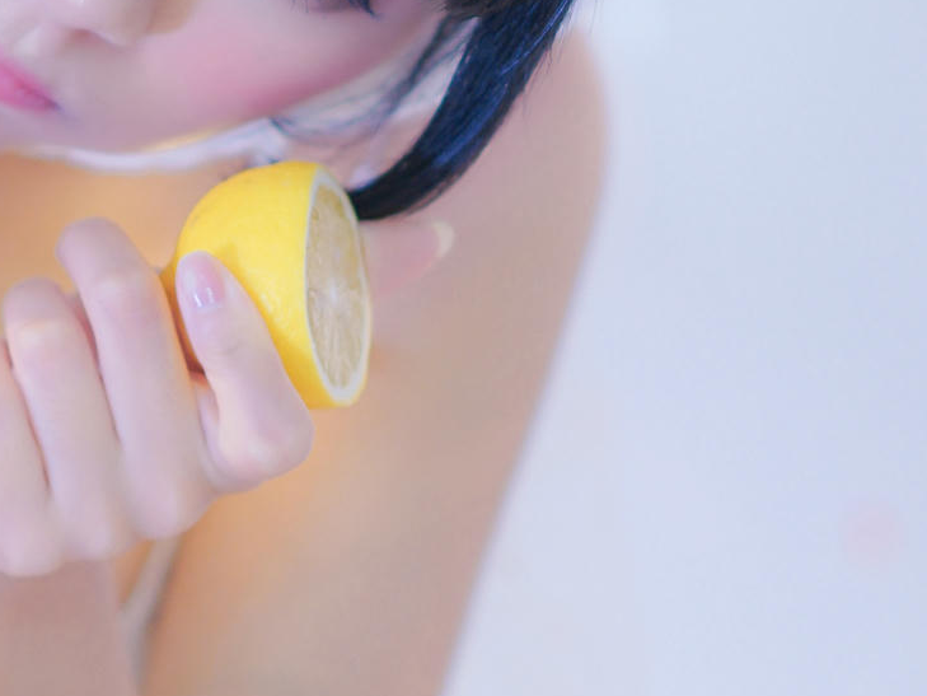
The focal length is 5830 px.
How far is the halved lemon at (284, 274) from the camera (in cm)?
132.0
